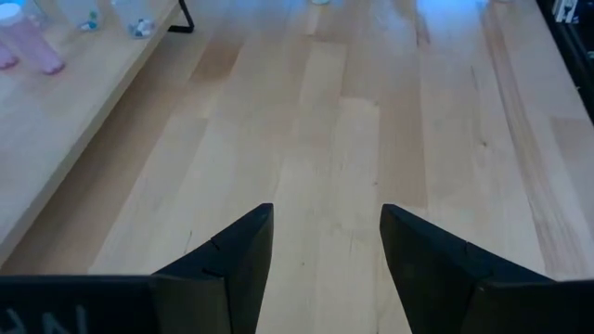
Forward distance along the gripper's pointing direction, fingertips to the pink bottle @ x=19, y=29 (mm)?

About 203 mm.

In the picture from the camera on the wrist, what's the up/down difference between the pink bottle @ x=19, y=29 and the gripper's direction line (mm)?

Up 83 mm.

lateral delta fingertips to the pink bottle @ x=19, y=29
Answer in mm.

Left 268 mm.

